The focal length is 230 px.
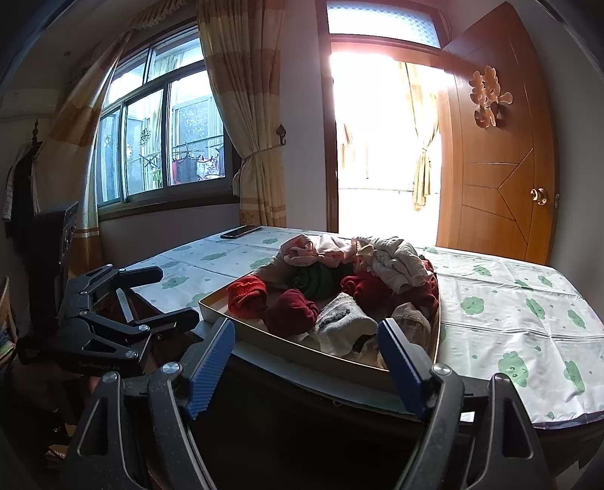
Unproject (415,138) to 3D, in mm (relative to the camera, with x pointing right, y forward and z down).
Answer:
(1239, 2214, -1439)

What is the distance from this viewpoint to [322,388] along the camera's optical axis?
0.634ft

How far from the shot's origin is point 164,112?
1264 millimetres

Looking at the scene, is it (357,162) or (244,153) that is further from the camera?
(357,162)

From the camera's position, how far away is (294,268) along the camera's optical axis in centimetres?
37.0

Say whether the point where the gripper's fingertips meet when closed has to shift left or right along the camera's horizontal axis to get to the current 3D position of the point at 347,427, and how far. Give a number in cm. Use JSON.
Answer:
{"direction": "right", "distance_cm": 3.5}

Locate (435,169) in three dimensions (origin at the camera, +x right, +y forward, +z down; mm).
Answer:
(1488, 2275, -1094)

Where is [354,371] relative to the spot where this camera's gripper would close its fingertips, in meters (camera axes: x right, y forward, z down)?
(0.041, 0.062, 0.061)

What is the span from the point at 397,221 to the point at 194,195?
2170mm

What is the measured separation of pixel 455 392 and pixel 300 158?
1591 mm

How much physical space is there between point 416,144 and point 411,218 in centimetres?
88.8

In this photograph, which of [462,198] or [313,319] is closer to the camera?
[313,319]

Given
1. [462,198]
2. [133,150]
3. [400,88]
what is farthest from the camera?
[400,88]

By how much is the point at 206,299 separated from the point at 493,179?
44.70 inches

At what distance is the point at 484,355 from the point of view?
20.5 centimetres

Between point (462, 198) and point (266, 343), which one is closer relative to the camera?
point (266, 343)

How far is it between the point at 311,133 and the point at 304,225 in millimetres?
650

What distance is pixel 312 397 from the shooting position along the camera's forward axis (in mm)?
191

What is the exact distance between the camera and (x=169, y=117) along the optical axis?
1.31 m

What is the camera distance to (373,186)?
8.296 ft

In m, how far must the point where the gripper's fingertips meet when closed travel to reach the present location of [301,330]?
0.13

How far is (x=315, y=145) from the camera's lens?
1453 mm

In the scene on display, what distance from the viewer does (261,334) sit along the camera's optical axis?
0.783ft

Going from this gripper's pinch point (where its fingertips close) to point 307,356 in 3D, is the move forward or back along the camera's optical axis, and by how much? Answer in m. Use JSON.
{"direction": "forward", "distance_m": 0.085}

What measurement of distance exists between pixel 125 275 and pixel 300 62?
171.0cm

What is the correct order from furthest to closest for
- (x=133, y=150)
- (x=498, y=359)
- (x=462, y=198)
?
(x=133, y=150) > (x=462, y=198) > (x=498, y=359)

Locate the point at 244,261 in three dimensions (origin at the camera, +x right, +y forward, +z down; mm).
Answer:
(-146, 539, -4)
